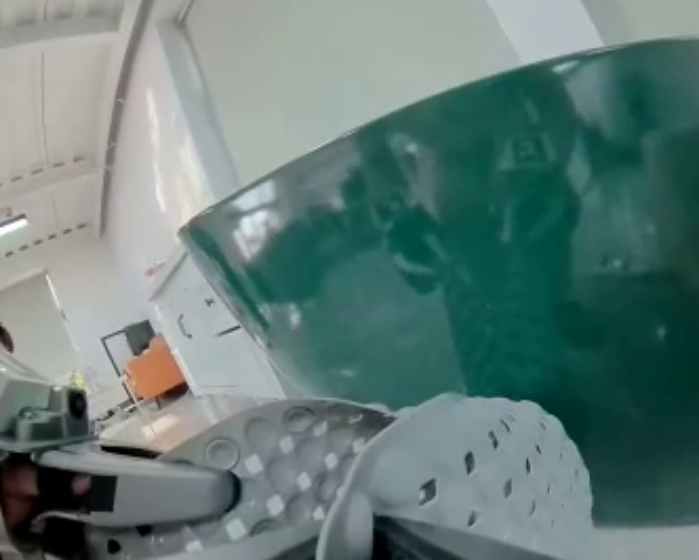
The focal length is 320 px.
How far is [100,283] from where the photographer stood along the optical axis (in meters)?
4.34

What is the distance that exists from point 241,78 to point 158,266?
154.6 cm

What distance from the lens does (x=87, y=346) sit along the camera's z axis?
13.236ft

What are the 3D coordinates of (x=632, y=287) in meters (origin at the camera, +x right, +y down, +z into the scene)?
(0.228, -0.007, 0.209)

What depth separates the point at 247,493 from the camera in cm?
14.4

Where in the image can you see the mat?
(474, 447)

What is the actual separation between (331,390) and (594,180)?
0.41 meters

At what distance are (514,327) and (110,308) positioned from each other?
5.60 m

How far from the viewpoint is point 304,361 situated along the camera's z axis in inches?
18.16

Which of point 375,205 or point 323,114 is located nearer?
point 375,205

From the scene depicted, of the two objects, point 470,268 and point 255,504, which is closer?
point 255,504

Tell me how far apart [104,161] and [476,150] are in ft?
13.62

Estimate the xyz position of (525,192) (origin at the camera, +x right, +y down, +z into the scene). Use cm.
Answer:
(13.5, -7.4, 23.5)

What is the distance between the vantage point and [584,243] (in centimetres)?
22.3

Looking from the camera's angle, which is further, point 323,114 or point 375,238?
point 323,114

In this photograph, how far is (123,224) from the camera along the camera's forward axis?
3512 mm

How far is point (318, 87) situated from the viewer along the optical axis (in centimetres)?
133.1

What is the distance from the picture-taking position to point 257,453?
0.518 ft
